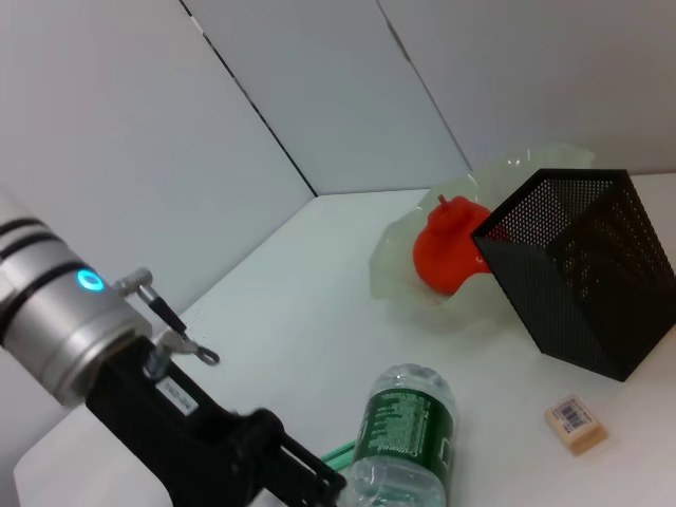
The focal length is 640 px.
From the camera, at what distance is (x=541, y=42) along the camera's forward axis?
21.63 inches

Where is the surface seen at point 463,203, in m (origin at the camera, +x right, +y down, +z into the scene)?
(0.104, -0.046, 0.563)

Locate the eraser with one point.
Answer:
[576,423]

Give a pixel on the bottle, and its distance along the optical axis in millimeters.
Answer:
[407, 444], 383 millimeters

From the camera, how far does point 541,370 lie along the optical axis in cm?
44.4

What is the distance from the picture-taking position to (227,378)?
28.11 inches

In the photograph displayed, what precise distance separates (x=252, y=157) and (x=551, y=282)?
73.4cm

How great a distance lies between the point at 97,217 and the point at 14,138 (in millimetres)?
147

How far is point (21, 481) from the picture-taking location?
811 millimetres

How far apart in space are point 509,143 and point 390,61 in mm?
163

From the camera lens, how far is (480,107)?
2.155 ft

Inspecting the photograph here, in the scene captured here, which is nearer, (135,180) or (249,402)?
(249,402)

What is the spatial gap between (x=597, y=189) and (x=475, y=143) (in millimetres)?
318

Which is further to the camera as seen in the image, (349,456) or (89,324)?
(349,456)

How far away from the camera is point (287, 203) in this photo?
1070 millimetres

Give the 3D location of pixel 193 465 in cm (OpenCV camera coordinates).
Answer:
(-8.4, 11.6, 35.7)

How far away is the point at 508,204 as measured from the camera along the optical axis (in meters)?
0.425

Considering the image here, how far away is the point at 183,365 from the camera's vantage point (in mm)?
814

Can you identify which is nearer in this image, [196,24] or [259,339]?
[259,339]
